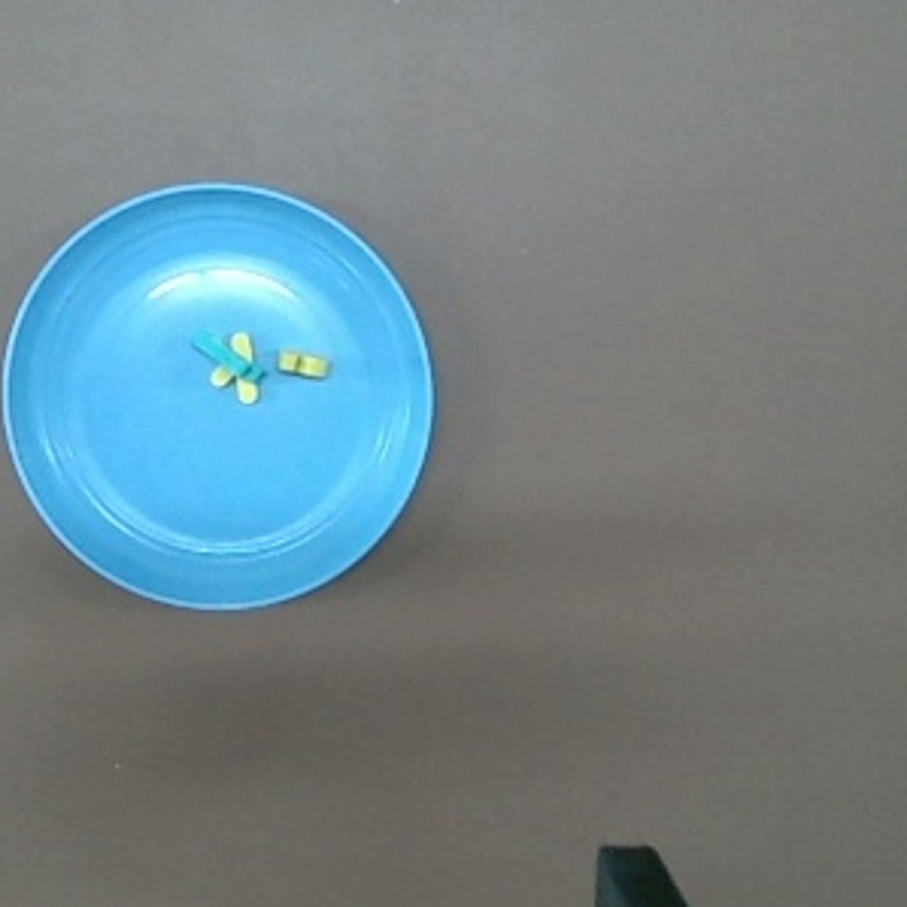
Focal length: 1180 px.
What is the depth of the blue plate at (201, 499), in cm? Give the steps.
Physical size ≈ 19.7 cm
Edge pixels: (4, 397), (432, 397)
Apparent size = 432 − 4 = 428 px
Distance from the camera = focal length × physical size ÷ apparent size = 1180 × 19.7 ÷ 428 = 54.3 cm
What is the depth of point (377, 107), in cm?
54.9
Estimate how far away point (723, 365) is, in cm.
56.5
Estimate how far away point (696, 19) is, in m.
0.544
